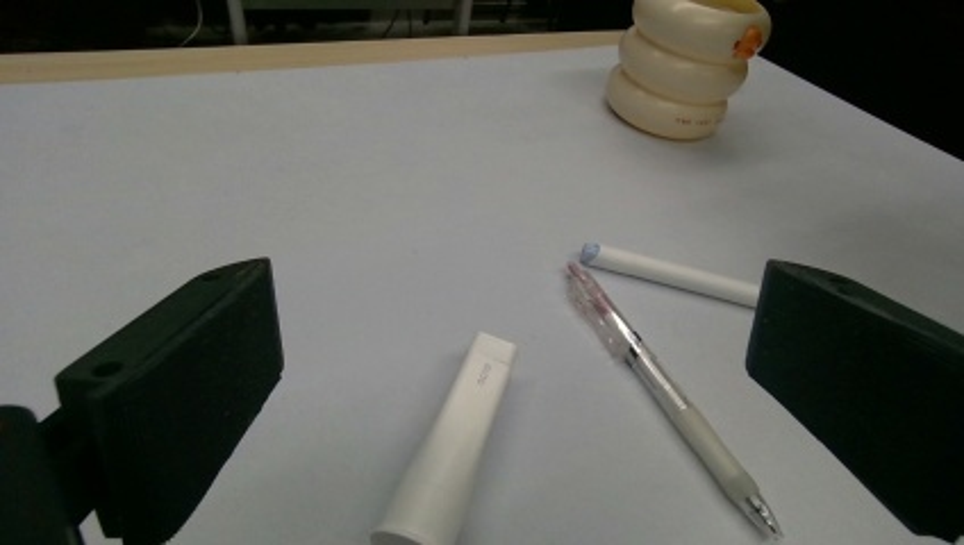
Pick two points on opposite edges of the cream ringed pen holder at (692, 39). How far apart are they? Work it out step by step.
True size ≈ 9.7 cm
Opposite edges: (622, 38), (742, 81)
Size in pixels = √((742 - 622)² + (81 - 38)²) = 127 px
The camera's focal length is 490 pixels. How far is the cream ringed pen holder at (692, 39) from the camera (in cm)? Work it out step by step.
Depth = focal length · true size / size in pixels = 490 · 9.7 / 127 = 37.4 cm
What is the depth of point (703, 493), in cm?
19.3
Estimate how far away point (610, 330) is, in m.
0.241
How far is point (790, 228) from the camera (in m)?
0.346
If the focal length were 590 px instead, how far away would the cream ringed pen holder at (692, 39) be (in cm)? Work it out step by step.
Depth = focal length · true size / size in pixels = 590 · 9.7 / 127 = 45.1 cm
